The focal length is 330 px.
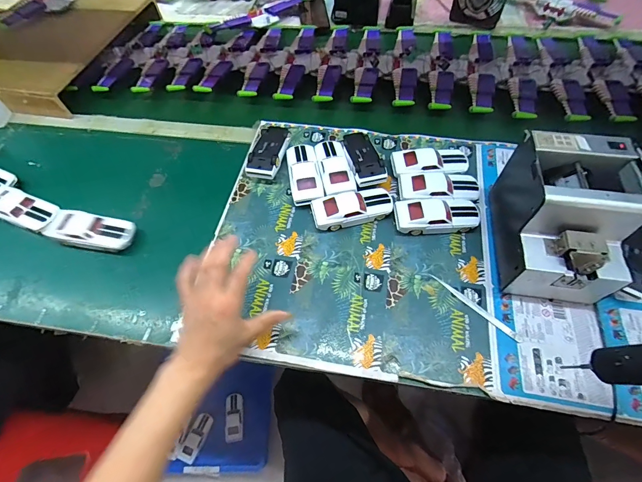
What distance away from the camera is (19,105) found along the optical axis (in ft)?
2.359

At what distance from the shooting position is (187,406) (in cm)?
36.0

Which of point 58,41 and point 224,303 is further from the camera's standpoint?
point 58,41

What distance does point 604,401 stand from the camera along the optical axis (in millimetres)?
391

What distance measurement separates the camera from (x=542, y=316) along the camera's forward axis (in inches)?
17.69

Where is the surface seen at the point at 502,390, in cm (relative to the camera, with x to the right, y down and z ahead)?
(22.6, 18.6, 40.4)

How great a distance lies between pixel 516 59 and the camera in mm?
732

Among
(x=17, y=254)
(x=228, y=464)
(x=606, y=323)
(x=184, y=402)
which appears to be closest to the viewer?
(x=184, y=402)

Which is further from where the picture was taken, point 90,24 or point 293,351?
point 90,24

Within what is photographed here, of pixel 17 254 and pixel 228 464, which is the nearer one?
pixel 17 254

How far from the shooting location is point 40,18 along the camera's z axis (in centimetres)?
82.6

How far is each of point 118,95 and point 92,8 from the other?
0.364m

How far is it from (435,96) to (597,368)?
56.3 centimetres

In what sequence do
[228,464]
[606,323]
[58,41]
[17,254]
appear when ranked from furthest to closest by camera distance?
[228,464] > [58,41] > [17,254] > [606,323]

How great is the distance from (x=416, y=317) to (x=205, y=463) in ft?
2.998

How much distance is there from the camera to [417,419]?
1027mm

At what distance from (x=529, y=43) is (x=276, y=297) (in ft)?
2.767

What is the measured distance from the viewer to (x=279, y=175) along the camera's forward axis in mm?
609

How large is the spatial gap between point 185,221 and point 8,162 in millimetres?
388

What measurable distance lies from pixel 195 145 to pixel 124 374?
2.572 ft

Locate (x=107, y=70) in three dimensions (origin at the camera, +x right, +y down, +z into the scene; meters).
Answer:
(-0.493, -0.394, 0.769)

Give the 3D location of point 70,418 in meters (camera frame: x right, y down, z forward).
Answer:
(-0.657, 0.465, 0.877)

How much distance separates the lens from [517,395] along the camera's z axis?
399 millimetres
